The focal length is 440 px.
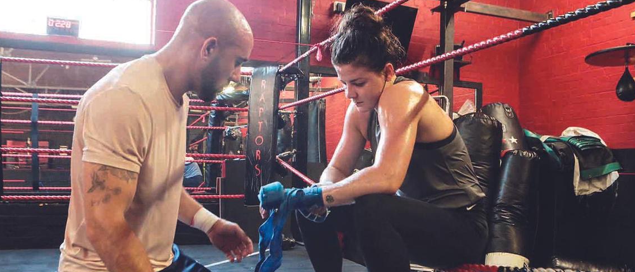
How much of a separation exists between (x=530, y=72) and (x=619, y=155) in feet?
5.81

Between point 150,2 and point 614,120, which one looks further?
point 150,2

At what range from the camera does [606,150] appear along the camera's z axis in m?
2.98

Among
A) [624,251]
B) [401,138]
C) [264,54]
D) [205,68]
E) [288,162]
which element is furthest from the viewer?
[264,54]

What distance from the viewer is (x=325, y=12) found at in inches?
206

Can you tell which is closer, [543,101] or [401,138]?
[401,138]

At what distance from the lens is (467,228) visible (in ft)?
4.44

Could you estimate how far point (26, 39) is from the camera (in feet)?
13.7

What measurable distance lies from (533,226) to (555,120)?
2983 mm

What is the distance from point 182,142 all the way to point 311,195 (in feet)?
1.25

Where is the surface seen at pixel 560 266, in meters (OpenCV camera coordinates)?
(1.60, 0.85, 2.91)

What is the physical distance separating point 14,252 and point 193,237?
1.30m

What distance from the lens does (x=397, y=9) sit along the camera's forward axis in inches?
200

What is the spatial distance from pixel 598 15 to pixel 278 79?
3.65 m

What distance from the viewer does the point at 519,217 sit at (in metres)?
2.51

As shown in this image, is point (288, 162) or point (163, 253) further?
point (288, 162)

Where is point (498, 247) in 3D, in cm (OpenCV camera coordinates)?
(98, 60, 241)

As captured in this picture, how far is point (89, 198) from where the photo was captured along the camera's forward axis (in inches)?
33.4

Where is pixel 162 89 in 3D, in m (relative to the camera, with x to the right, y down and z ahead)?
(-0.37, -0.11, 1.06)

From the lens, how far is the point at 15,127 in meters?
11.0

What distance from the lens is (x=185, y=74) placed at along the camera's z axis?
3.60ft

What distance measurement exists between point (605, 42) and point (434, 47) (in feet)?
5.96

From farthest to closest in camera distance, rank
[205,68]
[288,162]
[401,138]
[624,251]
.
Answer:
[288,162], [624,251], [401,138], [205,68]
